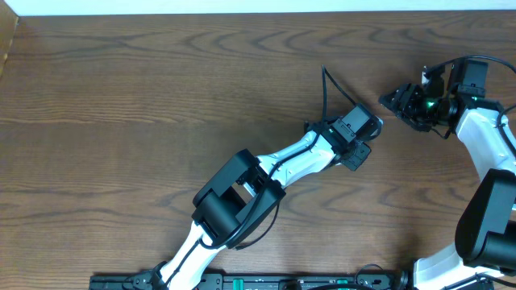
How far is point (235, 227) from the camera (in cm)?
51.8
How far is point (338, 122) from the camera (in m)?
0.722
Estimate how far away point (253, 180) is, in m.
0.546
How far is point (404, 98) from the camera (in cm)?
78.5
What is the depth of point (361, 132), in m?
0.730
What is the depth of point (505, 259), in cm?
45.5
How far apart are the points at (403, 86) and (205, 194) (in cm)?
50.4
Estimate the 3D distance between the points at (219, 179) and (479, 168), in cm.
37.7
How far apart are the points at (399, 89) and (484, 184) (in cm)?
37.9
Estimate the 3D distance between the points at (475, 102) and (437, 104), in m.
0.116
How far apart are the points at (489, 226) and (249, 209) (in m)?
0.302
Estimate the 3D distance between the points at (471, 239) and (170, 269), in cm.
47.5
